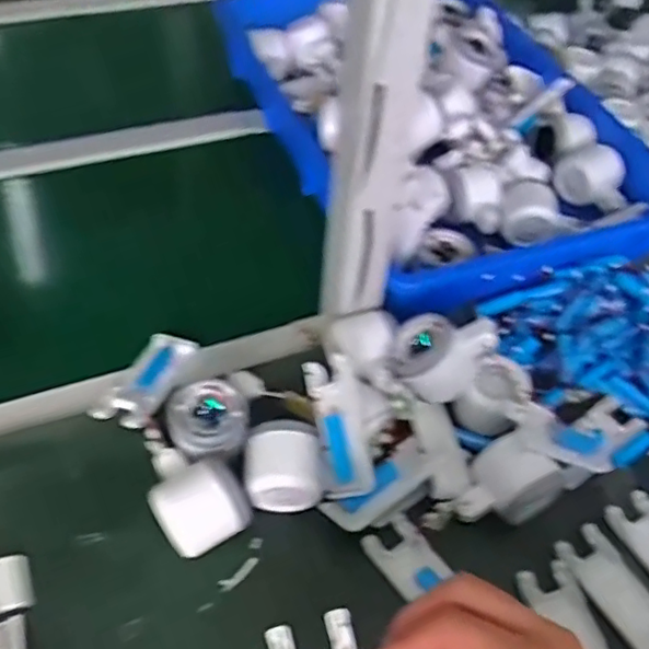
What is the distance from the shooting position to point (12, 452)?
1.716 ft

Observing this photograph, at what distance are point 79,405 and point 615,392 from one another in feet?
1.565

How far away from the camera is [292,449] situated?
0.496 meters

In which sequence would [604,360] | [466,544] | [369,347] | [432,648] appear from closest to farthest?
1. [432,648]
2. [466,544]
3. [369,347]
4. [604,360]

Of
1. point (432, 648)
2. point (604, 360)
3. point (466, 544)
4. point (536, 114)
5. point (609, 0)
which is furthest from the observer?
point (609, 0)

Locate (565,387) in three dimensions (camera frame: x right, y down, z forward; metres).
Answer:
(0.220, 0.058, 0.594)

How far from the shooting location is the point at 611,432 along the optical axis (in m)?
0.581

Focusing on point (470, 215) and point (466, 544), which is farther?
point (470, 215)

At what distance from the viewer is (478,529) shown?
0.504 meters

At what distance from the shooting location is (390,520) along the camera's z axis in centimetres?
50.4

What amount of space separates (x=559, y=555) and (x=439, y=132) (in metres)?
0.451

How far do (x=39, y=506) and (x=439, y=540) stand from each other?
306 millimetres

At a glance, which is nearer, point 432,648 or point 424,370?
point 432,648

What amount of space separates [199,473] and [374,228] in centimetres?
23.0

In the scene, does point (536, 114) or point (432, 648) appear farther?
point (536, 114)

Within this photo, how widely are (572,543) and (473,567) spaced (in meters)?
0.085

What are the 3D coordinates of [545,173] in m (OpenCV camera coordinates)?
(0.246, -0.167, 0.743)

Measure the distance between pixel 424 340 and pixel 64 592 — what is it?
0.326 meters

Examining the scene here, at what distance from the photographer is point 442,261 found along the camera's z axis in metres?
0.633

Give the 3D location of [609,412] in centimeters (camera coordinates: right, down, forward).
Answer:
(25.3, 7.8, 57.5)

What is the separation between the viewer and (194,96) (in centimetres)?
116.3

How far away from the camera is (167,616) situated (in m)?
0.468

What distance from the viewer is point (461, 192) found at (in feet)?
2.342
